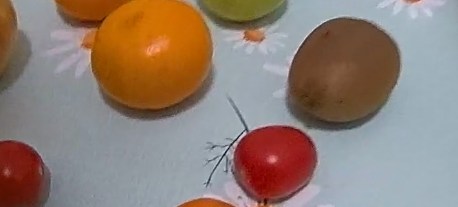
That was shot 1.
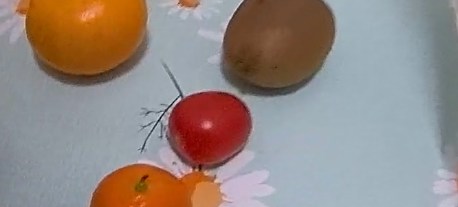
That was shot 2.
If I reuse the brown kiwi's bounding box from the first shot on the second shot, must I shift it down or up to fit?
up
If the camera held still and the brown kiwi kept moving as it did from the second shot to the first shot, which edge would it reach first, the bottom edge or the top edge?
the bottom edge
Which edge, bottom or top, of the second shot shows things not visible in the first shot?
bottom
